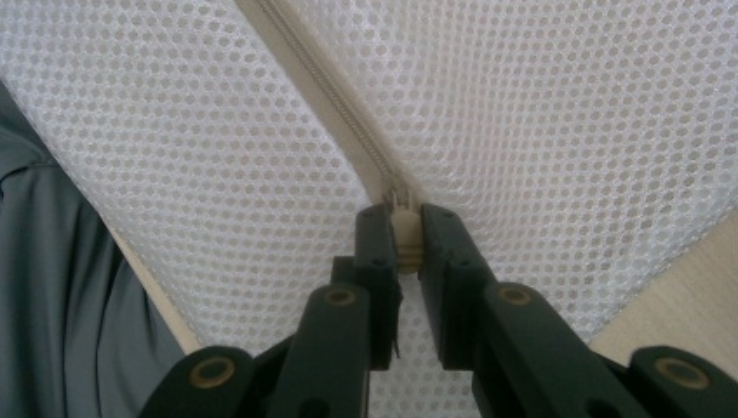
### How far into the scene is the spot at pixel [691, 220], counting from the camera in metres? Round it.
0.12m

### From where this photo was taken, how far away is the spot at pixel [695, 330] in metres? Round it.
0.12m

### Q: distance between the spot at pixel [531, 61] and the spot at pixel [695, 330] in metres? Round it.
0.10m

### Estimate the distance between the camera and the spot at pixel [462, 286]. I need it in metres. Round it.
0.07m

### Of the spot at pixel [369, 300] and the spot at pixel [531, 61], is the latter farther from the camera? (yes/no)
yes

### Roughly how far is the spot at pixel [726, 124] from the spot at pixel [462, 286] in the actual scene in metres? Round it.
0.11m

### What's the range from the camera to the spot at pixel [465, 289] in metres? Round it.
0.07m

